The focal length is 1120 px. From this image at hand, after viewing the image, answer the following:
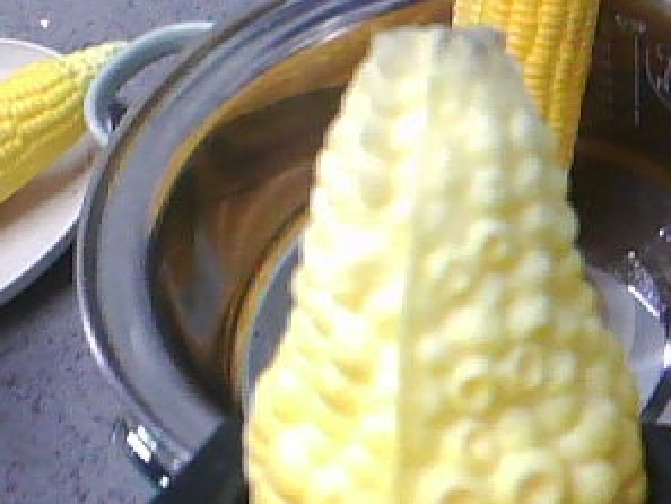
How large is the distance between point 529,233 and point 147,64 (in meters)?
0.344

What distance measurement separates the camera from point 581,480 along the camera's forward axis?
95 millimetres

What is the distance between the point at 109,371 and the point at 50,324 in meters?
0.208

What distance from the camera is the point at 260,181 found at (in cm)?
40.6

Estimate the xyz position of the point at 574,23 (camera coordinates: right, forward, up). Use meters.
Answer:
(0.078, 0.357, 0.074)

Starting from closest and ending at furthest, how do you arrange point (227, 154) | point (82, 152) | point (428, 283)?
point (428, 283) < point (227, 154) < point (82, 152)

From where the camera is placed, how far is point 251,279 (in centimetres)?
40.5

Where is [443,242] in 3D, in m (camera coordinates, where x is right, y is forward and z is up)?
(0.009, 0.093, 0.001)

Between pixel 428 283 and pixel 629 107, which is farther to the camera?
pixel 629 107

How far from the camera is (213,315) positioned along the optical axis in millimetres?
379

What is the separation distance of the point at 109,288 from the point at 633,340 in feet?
0.617

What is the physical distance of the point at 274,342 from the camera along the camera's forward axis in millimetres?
396

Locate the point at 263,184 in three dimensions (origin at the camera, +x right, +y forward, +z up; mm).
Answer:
(-26, 407, 24)

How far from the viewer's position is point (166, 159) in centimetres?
37.3

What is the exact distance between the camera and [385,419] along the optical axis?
0.311ft

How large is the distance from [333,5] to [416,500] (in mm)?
329

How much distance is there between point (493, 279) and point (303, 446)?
0.073 feet

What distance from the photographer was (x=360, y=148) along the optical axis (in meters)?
0.096

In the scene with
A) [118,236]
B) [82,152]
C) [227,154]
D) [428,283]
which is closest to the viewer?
[428,283]

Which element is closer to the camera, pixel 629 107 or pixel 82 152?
pixel 629 107

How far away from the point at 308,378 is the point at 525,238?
0.074 feet

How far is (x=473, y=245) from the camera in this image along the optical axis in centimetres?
9.2
